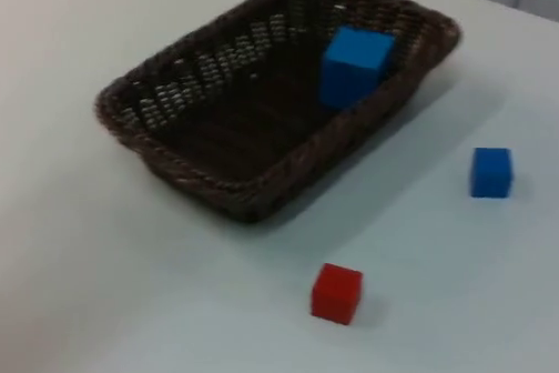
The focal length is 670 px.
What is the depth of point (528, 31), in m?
0.700
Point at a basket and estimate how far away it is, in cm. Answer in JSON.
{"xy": [180, 173], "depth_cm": 50.0}
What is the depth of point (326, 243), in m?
0.524
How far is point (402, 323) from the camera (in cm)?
47.0
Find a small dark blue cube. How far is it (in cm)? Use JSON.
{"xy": [489, 171], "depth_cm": 52.8}
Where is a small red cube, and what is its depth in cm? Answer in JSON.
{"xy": [336, 293], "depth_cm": 45.3}
